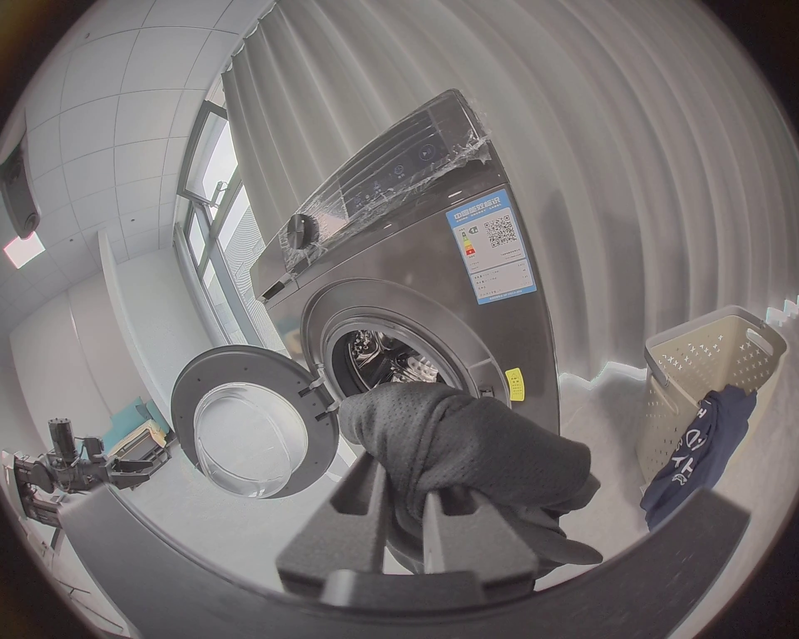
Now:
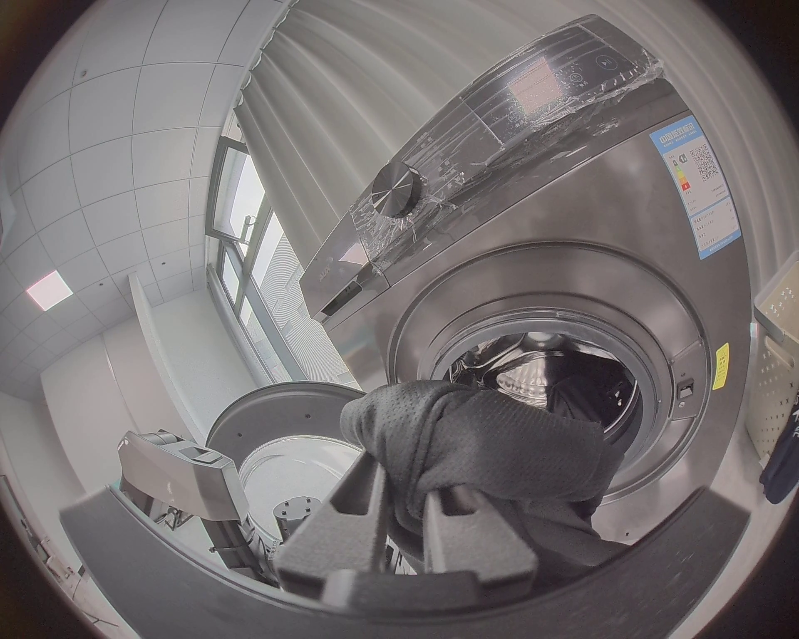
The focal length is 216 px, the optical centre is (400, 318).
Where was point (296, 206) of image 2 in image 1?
[264, 184]
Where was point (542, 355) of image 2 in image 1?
hidden
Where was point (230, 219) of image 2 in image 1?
[203, 181]
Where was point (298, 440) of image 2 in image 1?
[237, 387]
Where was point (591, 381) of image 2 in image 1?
hidden
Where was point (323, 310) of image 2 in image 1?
[263, 295]
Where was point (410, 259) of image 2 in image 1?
[308, 275]
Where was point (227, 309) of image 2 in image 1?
[191, 269]
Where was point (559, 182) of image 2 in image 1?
[381, 244]
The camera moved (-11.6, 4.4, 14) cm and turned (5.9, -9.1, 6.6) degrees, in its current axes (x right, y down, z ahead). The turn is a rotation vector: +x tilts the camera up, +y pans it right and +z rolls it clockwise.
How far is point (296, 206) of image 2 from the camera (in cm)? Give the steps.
Match in image 1: (264, 184)
Lens distortion: too large to triangulate
Estimated depth ≈ 103.9 cm
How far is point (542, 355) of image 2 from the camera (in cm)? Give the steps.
Match in image 1: hidden, so can't triangulate
Estimated depth ≈ 46.9 cm
